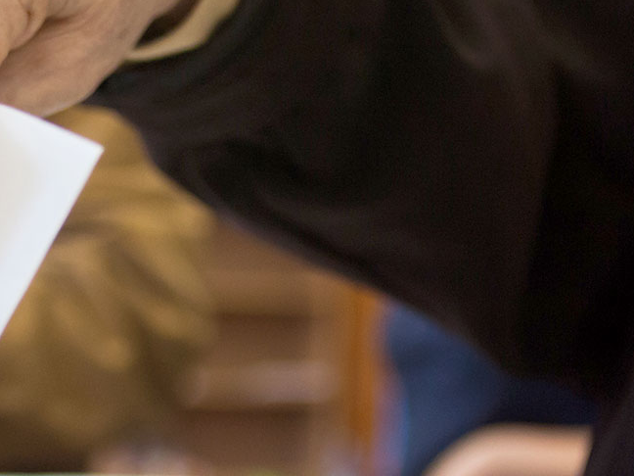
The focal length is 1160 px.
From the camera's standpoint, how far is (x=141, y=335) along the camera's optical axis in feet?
3.33

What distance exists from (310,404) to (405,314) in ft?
7.50

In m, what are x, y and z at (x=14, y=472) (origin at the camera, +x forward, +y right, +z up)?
(0.90, -0.24, -0.19)

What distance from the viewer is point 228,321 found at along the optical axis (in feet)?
12.3

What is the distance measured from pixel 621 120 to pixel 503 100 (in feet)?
0.33

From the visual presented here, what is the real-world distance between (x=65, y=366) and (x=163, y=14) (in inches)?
22.4

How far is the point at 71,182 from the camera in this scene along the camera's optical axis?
23 cm

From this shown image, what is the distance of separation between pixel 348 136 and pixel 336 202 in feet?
0.12

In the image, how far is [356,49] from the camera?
0.49 meters

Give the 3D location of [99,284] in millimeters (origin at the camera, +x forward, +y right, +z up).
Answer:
(992, -188, -40)

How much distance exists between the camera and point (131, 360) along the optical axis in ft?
3.26

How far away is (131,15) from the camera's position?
38 cm

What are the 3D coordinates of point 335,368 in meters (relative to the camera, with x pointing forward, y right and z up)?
(3.77, 0.05, -0.42)

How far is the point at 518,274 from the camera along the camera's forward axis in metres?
0.60

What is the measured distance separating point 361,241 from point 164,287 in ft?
1.64

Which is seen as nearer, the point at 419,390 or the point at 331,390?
the point at 419,390

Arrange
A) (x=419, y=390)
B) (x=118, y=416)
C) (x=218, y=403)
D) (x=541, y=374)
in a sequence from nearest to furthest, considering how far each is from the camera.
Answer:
(x=541, y=374) → (x=118, y=416) → (x=419, y=390) → (x=218, y=403)

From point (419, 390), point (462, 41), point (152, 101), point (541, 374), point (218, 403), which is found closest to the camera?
point (152, 101)

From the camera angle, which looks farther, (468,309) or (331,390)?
(331,390)

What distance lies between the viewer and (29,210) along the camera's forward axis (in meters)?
0.23

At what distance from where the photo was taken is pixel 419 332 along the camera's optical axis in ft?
4.75

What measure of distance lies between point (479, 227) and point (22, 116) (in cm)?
36

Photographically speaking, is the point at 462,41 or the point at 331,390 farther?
the point at 331,390
